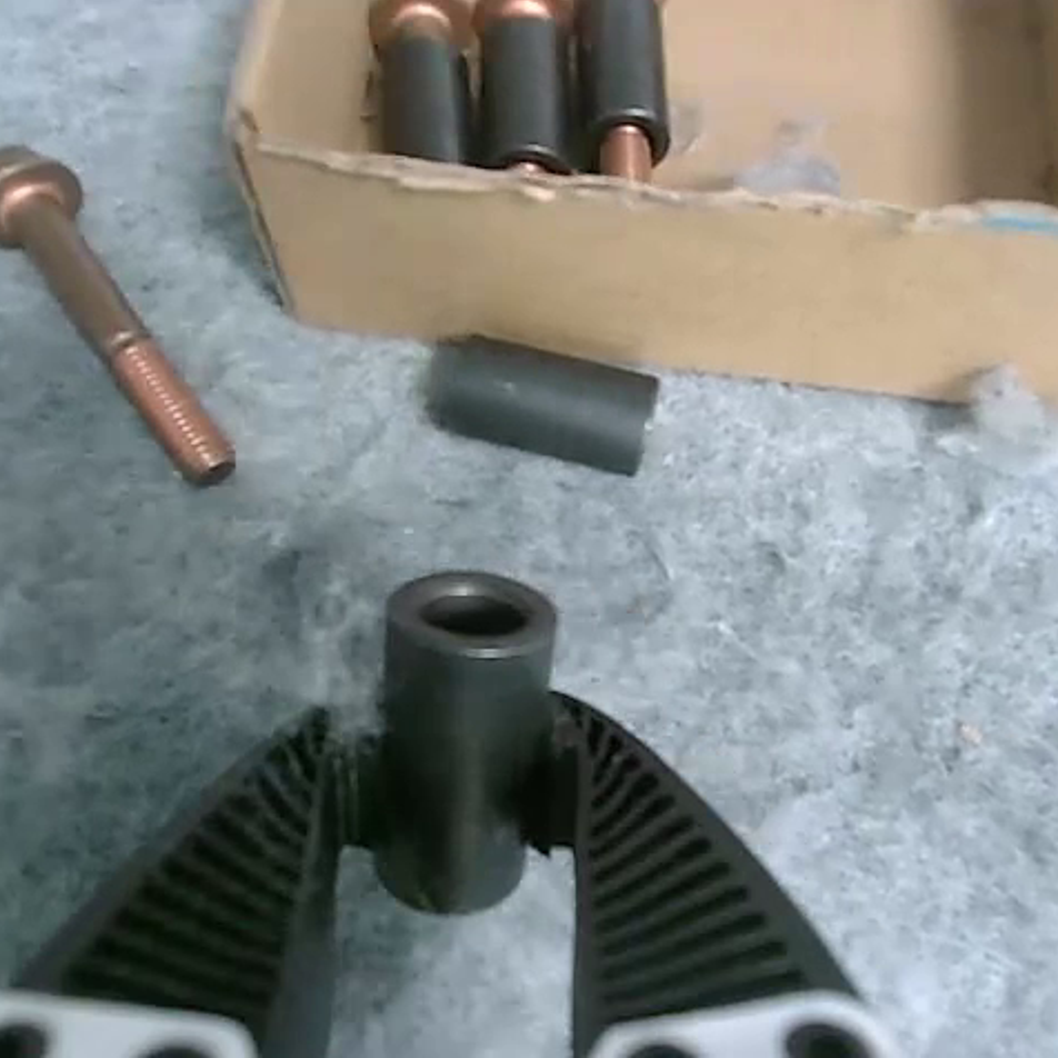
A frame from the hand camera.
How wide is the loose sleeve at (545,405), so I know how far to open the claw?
1.7 centimetres

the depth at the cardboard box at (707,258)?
15.3 centimetres

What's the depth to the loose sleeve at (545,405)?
16.6 centimetres

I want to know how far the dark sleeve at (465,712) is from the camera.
10.4 centimetres

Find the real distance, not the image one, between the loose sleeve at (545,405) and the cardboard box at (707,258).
3.4 centimetres

